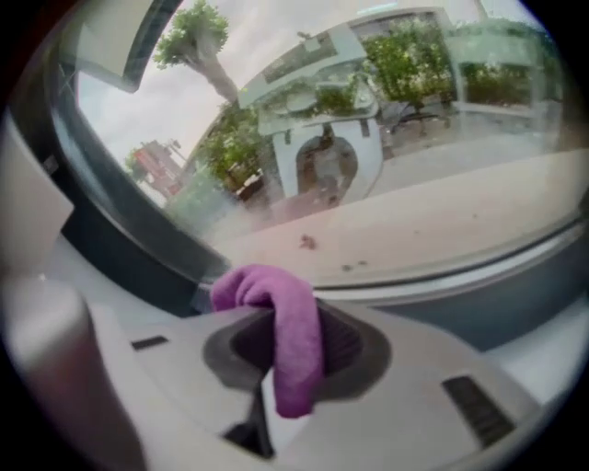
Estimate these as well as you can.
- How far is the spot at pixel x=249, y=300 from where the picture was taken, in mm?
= 92
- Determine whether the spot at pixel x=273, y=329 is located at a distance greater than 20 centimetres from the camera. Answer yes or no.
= no
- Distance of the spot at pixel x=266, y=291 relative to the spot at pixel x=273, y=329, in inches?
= 1.1
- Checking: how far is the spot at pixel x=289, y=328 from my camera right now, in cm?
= 8.0
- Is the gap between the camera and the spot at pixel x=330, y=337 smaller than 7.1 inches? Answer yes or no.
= yes
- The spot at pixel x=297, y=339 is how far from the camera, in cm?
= 7.8
